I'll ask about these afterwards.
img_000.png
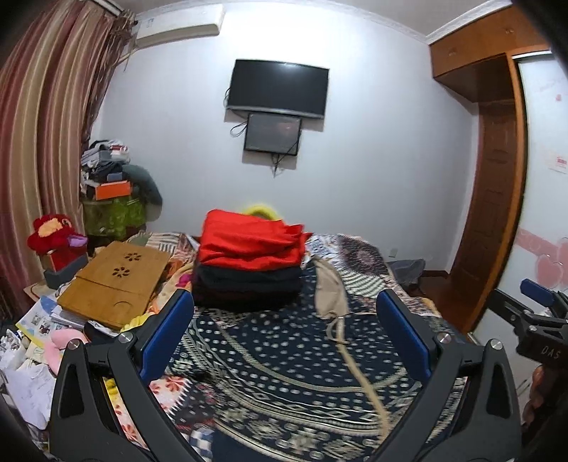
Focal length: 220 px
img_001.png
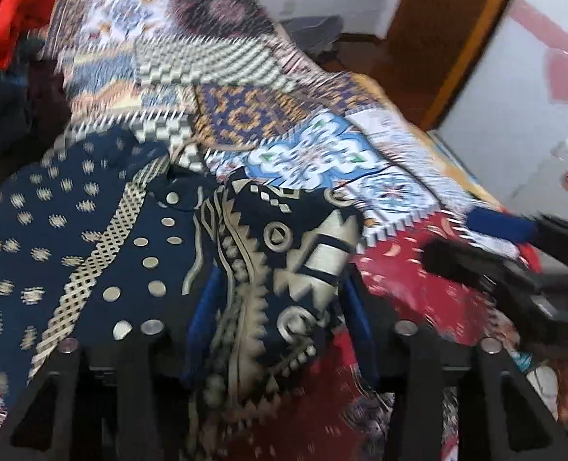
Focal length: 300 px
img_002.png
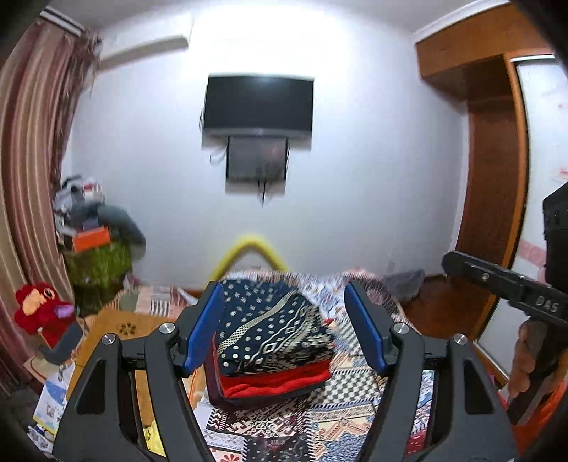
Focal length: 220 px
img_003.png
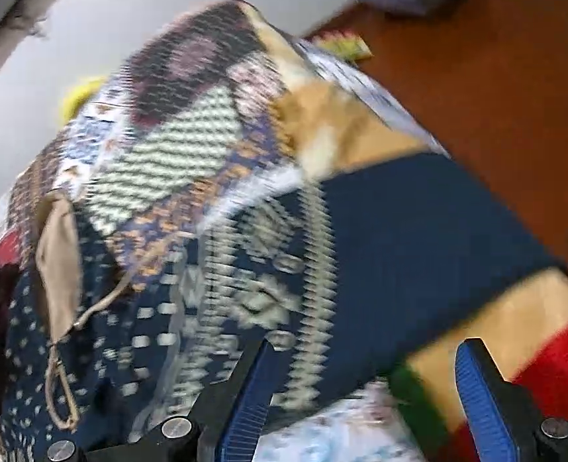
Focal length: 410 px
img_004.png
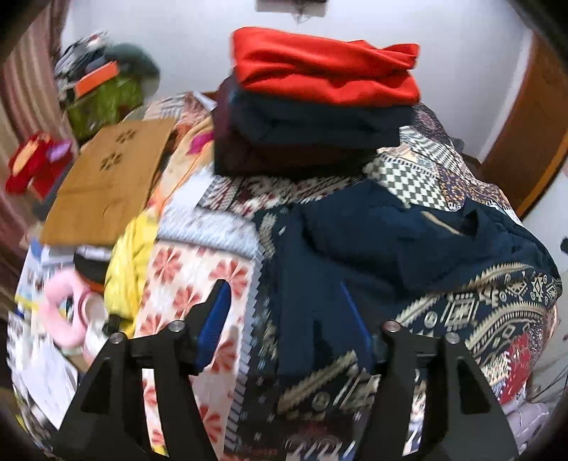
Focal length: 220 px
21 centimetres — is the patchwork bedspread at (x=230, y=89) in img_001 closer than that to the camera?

No

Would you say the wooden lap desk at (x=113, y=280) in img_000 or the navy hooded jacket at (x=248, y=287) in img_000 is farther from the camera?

Probably the wooden lap desk.

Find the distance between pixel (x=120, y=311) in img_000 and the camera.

Looks like 49.3 centimetres.

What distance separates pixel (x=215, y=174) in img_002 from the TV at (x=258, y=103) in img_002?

Approximately 57.1 centimetres.

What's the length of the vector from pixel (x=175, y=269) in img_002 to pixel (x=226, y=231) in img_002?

Best guess: 53.6 centimetres.

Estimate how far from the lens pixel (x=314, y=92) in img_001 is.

41.6 centimetres, roughly.

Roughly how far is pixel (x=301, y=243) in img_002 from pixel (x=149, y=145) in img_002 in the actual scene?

Looks like 138.2 centimetres.

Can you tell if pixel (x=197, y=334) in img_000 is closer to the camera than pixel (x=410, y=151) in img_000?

Yes

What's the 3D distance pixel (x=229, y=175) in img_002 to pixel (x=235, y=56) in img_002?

Looks like 92.9 centimetres.

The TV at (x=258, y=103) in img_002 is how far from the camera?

I'd say 127.5 centimetres.

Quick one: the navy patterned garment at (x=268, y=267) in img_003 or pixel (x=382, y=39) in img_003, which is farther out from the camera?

It's pixel (x=382, y=39) in img_003.

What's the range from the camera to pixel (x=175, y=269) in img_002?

Looks like 157.1 centimetres.

